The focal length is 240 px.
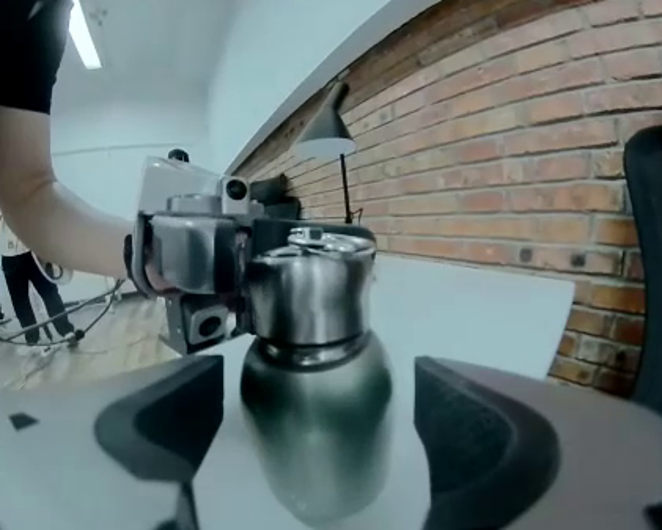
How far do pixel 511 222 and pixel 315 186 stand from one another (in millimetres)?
824

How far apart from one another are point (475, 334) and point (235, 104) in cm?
210.3

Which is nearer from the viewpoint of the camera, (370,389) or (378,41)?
(370,389)

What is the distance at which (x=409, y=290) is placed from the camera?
0.475m

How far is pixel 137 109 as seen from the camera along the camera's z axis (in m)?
2.391

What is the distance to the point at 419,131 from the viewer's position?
0.576 meters

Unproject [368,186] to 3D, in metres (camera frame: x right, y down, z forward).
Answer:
(0.133, -0.268, 0.786)

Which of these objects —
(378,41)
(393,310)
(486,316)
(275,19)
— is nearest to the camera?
(486,316)

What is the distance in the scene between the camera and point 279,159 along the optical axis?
1367mm

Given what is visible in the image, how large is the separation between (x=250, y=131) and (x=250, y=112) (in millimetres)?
124

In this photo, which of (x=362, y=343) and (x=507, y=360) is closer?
(x=362, y=343)

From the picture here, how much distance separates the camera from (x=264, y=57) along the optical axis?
0.972m

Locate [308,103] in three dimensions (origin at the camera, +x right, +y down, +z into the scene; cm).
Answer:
(-9.4, -76.3, 96.4)

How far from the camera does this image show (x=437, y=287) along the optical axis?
0.466 meters

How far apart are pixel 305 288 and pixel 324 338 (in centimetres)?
2.0

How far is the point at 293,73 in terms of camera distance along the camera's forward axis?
2.560 feet

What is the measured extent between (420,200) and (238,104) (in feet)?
5.394

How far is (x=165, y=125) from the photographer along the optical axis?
8.992 feet

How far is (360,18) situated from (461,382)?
0.802m

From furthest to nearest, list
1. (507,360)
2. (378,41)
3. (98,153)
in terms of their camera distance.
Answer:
(98,153)
(378,41)
(507,360)

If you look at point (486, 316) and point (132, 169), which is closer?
point (486, 316)

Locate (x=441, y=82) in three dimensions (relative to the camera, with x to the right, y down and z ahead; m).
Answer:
(0.294, -0.455, 0.479)

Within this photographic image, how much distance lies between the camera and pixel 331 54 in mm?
591
